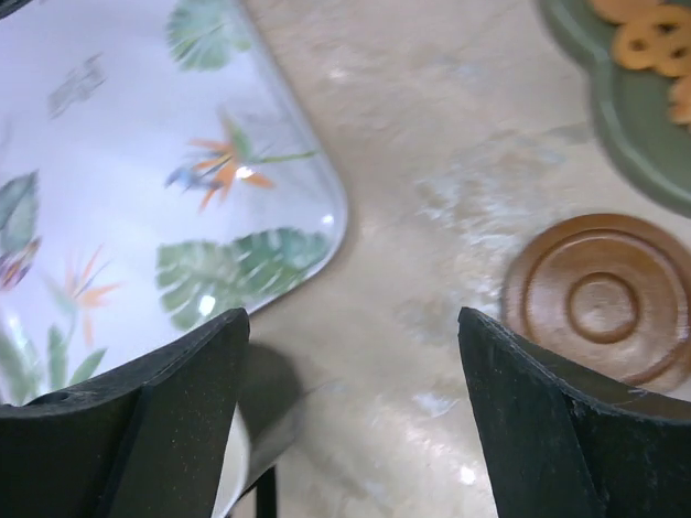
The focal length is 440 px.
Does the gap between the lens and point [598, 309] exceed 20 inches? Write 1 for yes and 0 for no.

0

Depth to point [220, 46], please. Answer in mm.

322 millimetres, roughly.

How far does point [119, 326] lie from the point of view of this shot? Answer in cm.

32.6 centimetres from the camera.

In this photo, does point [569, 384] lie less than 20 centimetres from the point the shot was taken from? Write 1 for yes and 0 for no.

1

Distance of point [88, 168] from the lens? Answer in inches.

Depth: 13.5 inches.

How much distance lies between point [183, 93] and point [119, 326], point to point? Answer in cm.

About 18.1 centimetres, straight-line.

